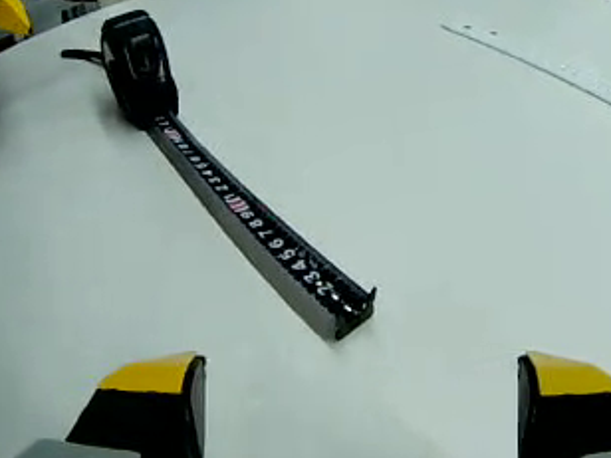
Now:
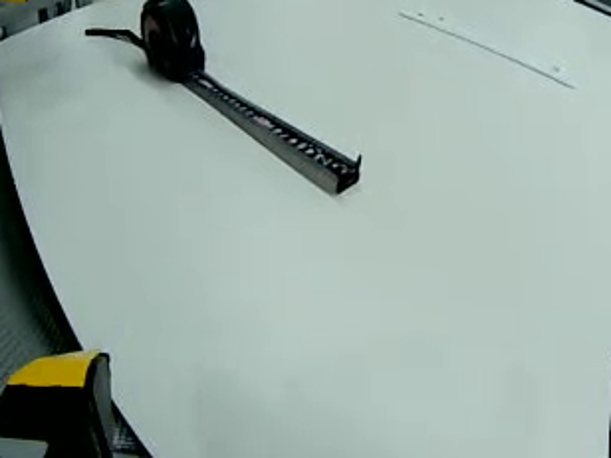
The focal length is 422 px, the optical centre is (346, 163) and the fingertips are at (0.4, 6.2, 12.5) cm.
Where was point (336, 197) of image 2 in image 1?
[332, 344]
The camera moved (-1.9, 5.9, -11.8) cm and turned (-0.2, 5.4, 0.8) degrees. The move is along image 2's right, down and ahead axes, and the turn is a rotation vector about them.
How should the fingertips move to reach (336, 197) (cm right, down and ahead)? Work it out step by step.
Match in image 1: (332, 344)
Lens distortion: small
Corrected for the turn = (332, 344) rotated by (0.2, -5.4, -0.8) degrees = (295, 344)
Parallax in y = 344 - 197 = 147 px
Pixels from centre = 344 - 163 = 181 px
Depth = (focal length · move down - pixels from centre · move ahead) / parallax = (422 · 5.9 - 181 · (-11.8)) / 147 = (2489.8 - (-2135.8)) / 147 = 4625.6 / 147 = 31.5 cm
Right of the camera = (x - centre x) · depth / focal length = (336 - 346) · 31.5 / 422 = -0.7 cm
Down from the camera = (y - centre y) · depth / focal length = (197 - 163) · 31.5 / 422 = 2.5 cm
From the fingertips = (right, down, depth) - fingertips = (-0.7, 2.5, 31.5) - (0.4, 6.2, 12.5) = (-1.1, -3.7, 19.0) cm
Is that point where the fingertips would close? no
